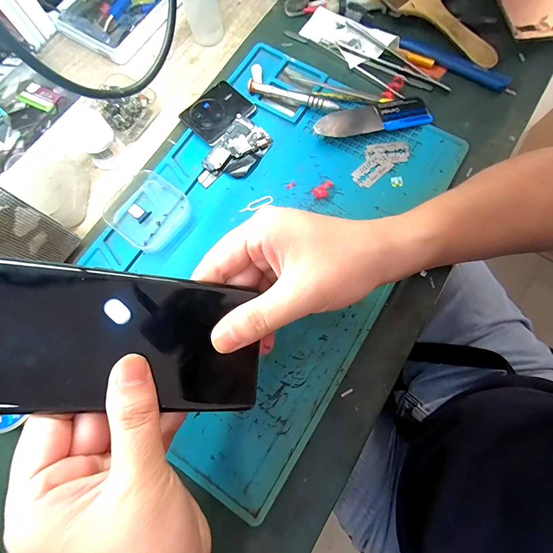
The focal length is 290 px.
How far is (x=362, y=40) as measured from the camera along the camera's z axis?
1.033 feet

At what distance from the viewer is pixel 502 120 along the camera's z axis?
296 millimetres

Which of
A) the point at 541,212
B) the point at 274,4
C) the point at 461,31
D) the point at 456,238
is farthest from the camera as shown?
the point at 274,4

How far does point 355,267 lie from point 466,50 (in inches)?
12.12

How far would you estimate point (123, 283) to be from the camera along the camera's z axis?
0.541ft

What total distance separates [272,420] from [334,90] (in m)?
0.314

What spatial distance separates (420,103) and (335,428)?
12.57 inches

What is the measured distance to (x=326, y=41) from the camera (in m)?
0.320

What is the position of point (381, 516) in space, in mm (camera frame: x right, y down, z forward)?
(146, 331, 405)

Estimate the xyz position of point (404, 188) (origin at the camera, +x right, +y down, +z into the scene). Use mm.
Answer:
(121, -83, 275)

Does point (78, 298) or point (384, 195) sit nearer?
point (78, 298)

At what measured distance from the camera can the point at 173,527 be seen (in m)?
0.129

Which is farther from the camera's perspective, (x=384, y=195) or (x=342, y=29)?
(x=342, y=29)

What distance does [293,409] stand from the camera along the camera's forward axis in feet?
0.763

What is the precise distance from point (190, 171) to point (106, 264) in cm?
11.7

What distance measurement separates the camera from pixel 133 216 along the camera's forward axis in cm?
27.0

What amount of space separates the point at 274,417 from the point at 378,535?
33.6 centimetres

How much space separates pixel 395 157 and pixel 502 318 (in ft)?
1.191

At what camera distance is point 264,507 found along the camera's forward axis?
216mm

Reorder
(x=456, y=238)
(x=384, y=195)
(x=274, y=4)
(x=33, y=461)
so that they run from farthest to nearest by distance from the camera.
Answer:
(x=274, y=4)
(x=384, y=195)
(x=456, y=238)
(x=33, y=461)

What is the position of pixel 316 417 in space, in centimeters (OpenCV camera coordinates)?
(3.2, 11.1, 23.0)

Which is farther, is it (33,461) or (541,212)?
(541,212)

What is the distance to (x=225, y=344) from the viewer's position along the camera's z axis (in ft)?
0.552
